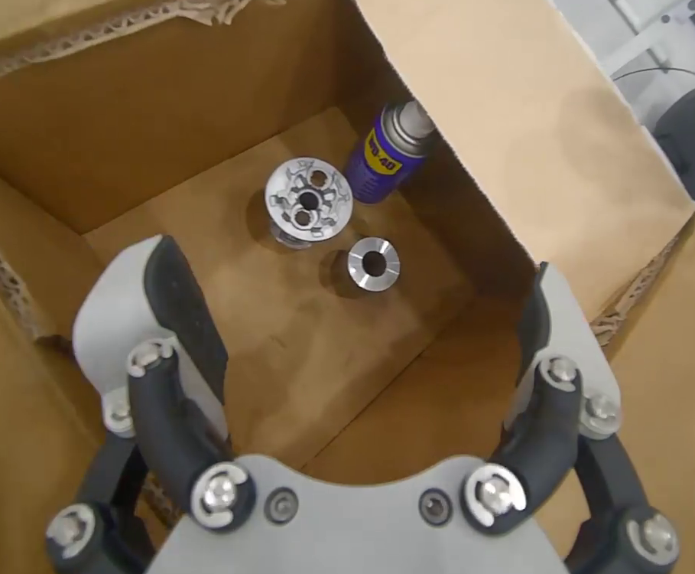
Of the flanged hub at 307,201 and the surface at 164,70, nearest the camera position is the surface at 164,70.
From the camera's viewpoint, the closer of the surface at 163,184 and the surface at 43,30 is the surface at 43,30.
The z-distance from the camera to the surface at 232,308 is 26.9 cm.
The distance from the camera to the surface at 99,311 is 8.2 cm.
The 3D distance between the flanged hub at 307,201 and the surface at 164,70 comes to 11.2 cm.
